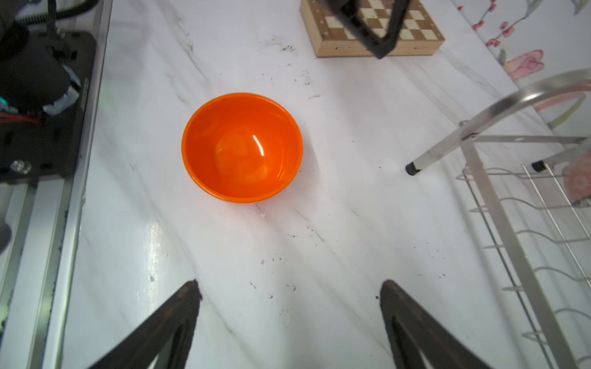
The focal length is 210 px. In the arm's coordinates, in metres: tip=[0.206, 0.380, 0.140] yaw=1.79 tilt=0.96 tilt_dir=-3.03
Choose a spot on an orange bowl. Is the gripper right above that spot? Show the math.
Orange bowl: at (243, 144)
Going straight down, the gripper lands at: (271, 294)
Offset right in the image ≈ -0.040 m
Offset up in the image ≈ 0.141 m
Image right, in the arm's axes = (cos(yaw), sin(yaw)) = (cos(1.79), sin(1.79)) = (-0.217, 0.976)
Image up, in the arm's axes = (-sin(yaw), cos(yaw)) = (-0.976, -0.217)
Move = offset right × image right + offset up × image up = -0.040 × (-0.217, 0.976) + 0.141 × (-0.976, -0.217) = (-0.129, -0.070) m
Target = tip + move = (0.206, 0.380) + (-0.129, -0.070) = (0.077, 0.310) m
Length of the move = √((-0.129)² + (-0.070)²) = 0.147 m
Lined up (within 0.02 m)? 0.147 ≥ 0.02, so no
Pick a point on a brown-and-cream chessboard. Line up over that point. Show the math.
Brown-and-cream chessboard: at (421, 39)
Going straight down, the gripper lands at: (271, 294)
Offset right in the image ≈ 0.239 m
Offset up in the image ≈ 0.364 m
Image right, in the arm's axes = (cos(yaw), sin(yaw)) = (cos(1.79), sin(1.79)) = (-0.217, 0.976)
Image up, in the arm's axes = (-sin(yaw), cos(yaw)) = (-0.976, -0.217)
Move = offset right × image right + offset up × image up = 0.239 × (-0.217, 0.976) + 0.364 × (-0.976, -0.217) = (-0.407, 0.154) m
Target = tip + move = (0.206, 0.380) + (-0.407, 0.154) = (-0.201, 0.534) m
Length of the move = √((-0.407)² + 0.154²) = 0.435 m
Lined up already (within 0.02 m)? 0.435 ≥ 0.02, so no
